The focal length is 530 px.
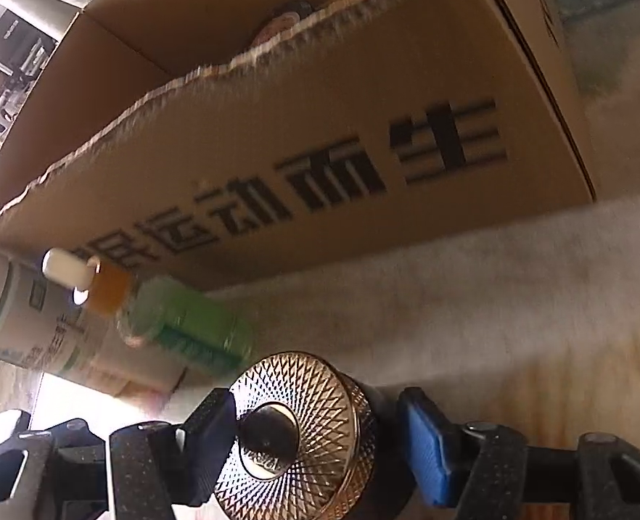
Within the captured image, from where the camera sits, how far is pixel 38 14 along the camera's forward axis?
1264mm

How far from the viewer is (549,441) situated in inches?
5.92

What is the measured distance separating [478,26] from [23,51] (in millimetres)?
1913

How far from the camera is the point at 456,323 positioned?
0.191m

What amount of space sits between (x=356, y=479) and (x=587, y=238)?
11.3 cm

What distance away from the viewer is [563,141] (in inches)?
5.71

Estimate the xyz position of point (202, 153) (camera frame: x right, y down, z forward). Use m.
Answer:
(-0.037, -0.034, 0.169)

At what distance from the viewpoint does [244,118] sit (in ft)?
0.497

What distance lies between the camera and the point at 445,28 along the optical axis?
113 mm

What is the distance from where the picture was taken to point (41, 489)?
2.74 inches

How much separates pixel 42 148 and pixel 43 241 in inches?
5.09

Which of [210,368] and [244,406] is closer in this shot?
[244,406]

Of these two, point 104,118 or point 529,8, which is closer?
point 529,8

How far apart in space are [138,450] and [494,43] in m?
0.114

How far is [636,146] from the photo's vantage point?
172 mm

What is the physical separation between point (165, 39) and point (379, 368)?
33.4cm

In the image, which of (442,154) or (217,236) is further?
(217,236)

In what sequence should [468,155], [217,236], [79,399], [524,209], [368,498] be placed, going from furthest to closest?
[79,399] > [217,236] > [524,209] > [468,155] > [368,498]

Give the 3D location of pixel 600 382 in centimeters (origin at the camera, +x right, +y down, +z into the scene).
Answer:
(8.6, 3.7, 14.8)

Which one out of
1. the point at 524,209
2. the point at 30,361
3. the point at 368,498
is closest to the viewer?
the point at 368,498

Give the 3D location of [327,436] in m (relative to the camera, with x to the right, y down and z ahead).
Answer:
(0.002, 0.043, 0.130)

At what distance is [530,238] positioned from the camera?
0.186 m

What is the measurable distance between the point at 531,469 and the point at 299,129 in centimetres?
11.0
